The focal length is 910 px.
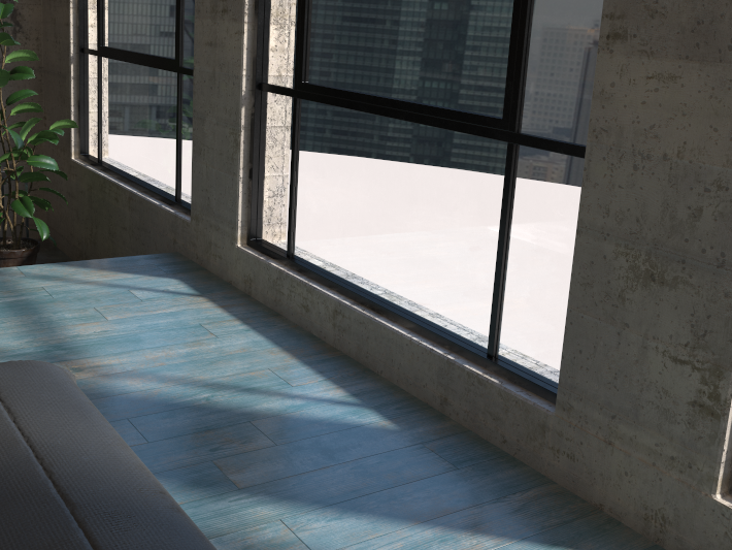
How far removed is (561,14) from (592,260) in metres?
0.61

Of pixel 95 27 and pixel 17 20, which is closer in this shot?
pixel 95 27

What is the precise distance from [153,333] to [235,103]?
99cm

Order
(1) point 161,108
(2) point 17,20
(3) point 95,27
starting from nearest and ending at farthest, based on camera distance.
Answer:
(1) point 161,108 < (3) point 95,27 < (2) point 17,20

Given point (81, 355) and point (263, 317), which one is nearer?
point (81, 355)

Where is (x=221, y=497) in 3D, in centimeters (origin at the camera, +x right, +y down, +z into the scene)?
(-33, 51, 212)

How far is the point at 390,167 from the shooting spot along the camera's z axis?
287 cm

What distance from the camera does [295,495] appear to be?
7.05 feet

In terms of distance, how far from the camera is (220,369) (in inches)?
113

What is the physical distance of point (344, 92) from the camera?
9.92 feet

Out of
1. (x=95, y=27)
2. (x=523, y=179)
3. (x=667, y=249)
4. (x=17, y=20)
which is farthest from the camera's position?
(x=17, y=20)

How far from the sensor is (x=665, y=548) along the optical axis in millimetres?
2023

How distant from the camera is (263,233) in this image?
363 cm

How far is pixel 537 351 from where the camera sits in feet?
7.86

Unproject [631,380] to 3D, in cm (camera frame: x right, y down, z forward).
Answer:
(59, 23, 205)

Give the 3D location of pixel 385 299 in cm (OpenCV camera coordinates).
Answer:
(6, 8, 296)

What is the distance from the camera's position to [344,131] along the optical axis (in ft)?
10.1

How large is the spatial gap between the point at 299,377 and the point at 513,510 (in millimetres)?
918

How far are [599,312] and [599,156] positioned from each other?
1.17 feet

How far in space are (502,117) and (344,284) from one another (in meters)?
0.97

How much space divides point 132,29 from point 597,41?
3.12 meters

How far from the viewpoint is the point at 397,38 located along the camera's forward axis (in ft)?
9.07

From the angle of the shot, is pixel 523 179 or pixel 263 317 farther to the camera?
pixel 263 317
